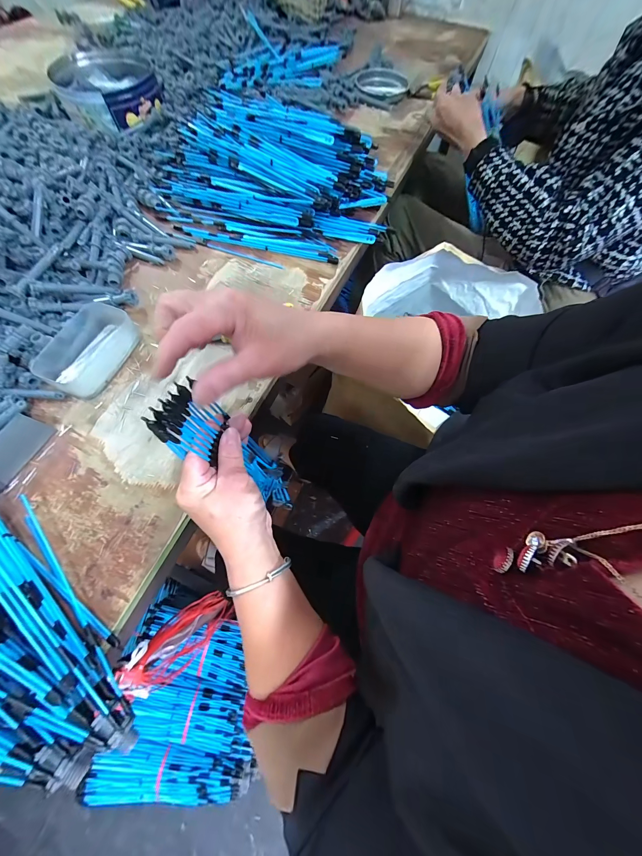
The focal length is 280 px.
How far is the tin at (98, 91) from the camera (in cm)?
58.4
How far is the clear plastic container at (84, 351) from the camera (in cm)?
36.0
